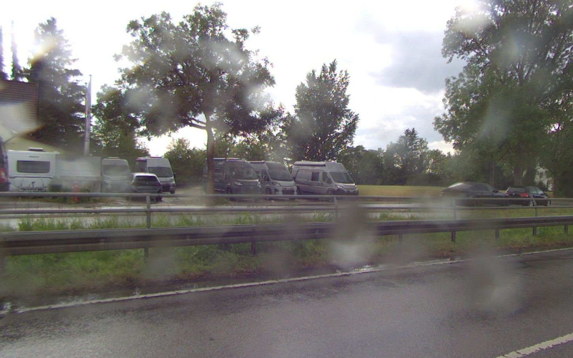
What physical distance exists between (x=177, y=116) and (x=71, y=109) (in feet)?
89.0

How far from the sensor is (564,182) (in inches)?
1976

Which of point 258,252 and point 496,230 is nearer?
point 258,252

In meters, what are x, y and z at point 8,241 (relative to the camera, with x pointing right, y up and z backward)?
(-3.87, -0.84, -5.50)

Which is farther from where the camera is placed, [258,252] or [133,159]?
[133,159]

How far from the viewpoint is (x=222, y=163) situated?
79.6 feet

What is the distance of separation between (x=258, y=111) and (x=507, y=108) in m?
25.9

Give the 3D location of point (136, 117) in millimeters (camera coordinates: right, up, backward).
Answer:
(-8202, 3228, -21623)

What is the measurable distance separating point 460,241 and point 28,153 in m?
22.6

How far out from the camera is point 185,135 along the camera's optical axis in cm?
6542

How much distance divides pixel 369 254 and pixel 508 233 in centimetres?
725

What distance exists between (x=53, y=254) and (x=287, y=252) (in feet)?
13.8

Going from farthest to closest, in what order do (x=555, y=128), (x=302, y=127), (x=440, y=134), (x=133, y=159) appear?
(x=133, y=159) > (x=555, y=128) > (x=302, y=127) > (x=440, y=134)

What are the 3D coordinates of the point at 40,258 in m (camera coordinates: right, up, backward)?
(-4.37, -1.35, -6.99)

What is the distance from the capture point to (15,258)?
20.1 ft

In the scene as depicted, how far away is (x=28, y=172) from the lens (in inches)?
845

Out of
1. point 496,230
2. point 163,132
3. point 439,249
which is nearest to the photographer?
point 439,249

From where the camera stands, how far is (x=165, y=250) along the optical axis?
24.0 feet

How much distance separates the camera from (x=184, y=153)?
63367 millimetres

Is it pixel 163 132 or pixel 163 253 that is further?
pixel 163 132

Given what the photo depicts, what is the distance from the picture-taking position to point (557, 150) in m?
48.8

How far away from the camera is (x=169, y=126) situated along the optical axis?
24.6 meters

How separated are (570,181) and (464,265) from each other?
167 feet
